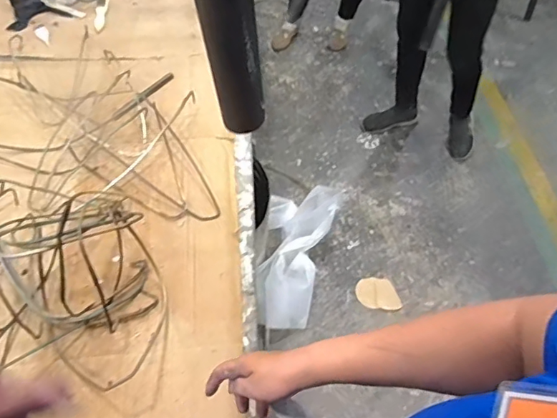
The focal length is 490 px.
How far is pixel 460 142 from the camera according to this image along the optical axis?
2.099m

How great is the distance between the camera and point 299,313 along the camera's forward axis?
160.3cm

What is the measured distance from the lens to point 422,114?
2.319 meters

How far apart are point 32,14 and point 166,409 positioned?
4.228ft

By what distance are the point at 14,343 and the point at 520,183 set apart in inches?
77.34

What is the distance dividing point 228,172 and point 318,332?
715 mm

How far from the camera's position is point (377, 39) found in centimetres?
276.7

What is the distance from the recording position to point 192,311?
91.2 centimetres

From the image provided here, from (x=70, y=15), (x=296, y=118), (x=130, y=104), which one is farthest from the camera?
(x=296, y=118)

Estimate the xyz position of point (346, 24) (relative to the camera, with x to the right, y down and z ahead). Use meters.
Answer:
(0.377, -1.017, 2.702)

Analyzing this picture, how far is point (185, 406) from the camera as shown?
80.6cm

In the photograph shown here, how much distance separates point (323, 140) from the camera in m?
2.172

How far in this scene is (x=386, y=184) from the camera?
2.033 m

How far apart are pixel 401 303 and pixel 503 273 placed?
428 millimetres

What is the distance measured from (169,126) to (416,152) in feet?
4.346

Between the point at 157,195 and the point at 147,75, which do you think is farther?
the point at 147,75

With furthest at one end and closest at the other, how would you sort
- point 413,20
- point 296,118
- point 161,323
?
1. point 296,118
2. point 413,20
3. point 161,323

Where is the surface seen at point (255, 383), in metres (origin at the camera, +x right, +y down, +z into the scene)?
(-0.025, 0.189, 0.532)

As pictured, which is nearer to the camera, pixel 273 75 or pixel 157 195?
pixel 157 195

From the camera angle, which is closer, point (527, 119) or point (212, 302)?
point (212, 302)

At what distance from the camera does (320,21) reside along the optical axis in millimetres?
2725

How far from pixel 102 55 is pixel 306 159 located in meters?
0.969

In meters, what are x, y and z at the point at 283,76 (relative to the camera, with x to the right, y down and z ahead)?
(0.023, -0.664, 2.449)
